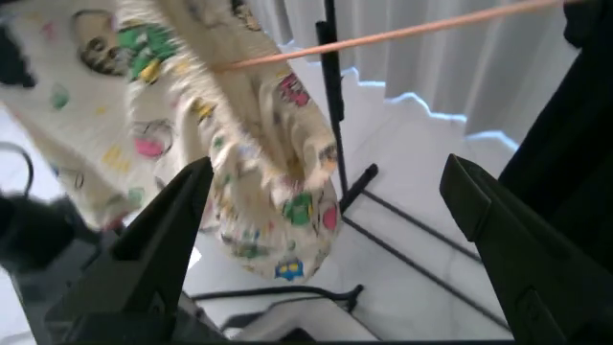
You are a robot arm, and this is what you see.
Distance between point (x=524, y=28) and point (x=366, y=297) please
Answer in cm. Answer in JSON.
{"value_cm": 97.7}
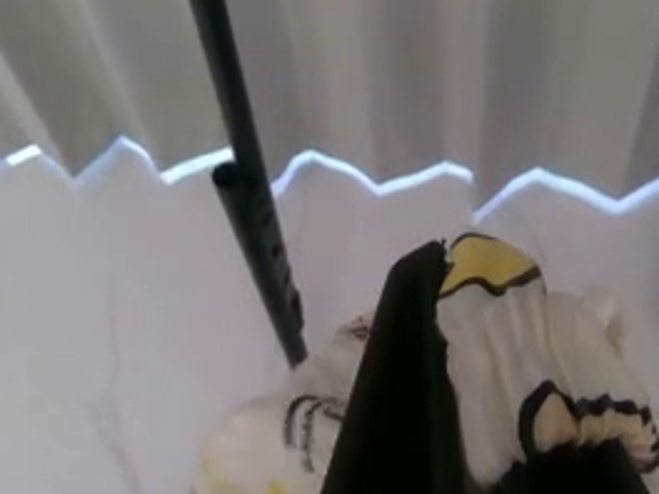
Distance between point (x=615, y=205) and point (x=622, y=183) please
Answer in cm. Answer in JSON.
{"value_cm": 4.3}
